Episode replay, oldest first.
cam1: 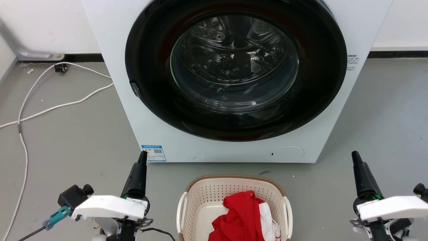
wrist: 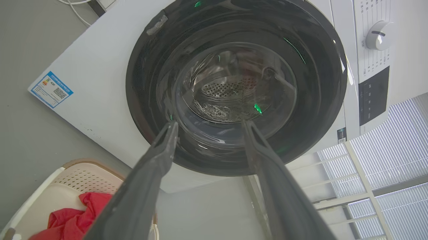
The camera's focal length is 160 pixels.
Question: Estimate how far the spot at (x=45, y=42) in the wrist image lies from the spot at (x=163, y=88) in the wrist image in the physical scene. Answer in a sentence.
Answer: They're about 532 millimeters apart.

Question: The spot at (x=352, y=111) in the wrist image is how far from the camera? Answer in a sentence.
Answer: Its depth is about 463 millimeters.

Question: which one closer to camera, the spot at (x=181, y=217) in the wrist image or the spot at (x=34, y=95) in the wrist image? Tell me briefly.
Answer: Closer: the spot at (x=34, y=95) in the wrist image

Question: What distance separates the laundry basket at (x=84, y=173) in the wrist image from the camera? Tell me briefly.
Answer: Somewhere near 405 millimeters.

